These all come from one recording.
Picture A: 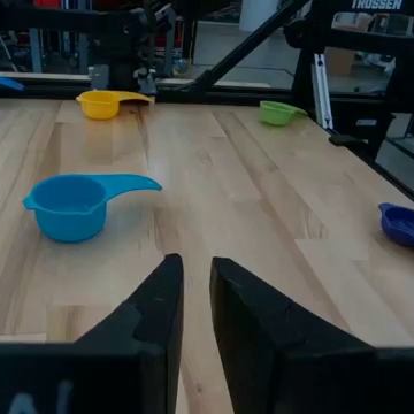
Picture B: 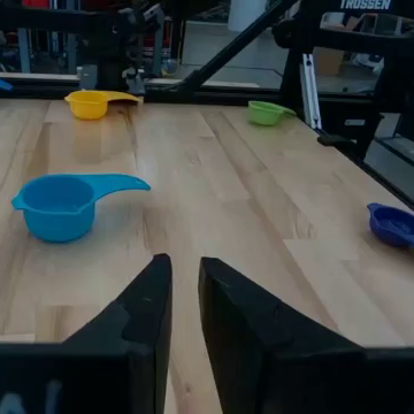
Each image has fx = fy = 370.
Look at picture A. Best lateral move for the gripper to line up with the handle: left.
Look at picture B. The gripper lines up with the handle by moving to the left.
